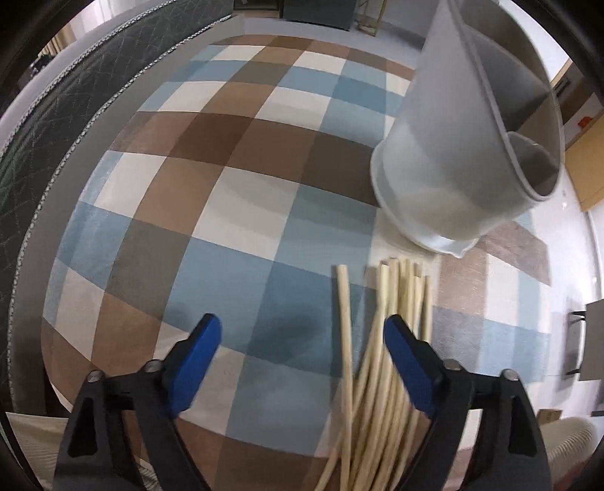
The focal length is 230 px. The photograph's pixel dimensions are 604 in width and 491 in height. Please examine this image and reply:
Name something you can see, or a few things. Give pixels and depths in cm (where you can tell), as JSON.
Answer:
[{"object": "bench", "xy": [94, 82]}, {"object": "chopsticks", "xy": [378, 340], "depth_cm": 13.8}]

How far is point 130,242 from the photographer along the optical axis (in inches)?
5.67

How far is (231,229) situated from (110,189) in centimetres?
13.6

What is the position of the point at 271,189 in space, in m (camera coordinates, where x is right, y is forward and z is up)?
(-0.022, 0.165, 0.051)

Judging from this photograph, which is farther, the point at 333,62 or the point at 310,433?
the point at 333,62

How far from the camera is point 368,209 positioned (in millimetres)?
169

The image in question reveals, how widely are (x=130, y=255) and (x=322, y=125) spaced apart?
0.20 metres

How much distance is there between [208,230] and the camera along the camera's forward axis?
15.3 cm

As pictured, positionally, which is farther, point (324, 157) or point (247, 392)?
point (324, 157)

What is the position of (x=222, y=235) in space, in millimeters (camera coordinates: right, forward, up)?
(-54, 152, 15)

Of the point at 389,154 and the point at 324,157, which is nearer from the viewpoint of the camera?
the point at 389,154

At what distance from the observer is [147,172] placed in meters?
0.16

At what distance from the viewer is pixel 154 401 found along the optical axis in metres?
0.05

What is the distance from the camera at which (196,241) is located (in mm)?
149

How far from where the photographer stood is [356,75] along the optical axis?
0.23 m

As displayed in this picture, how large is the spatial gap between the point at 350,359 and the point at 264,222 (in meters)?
0.11

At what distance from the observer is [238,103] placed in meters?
0.19

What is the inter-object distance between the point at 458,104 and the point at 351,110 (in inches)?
6.40
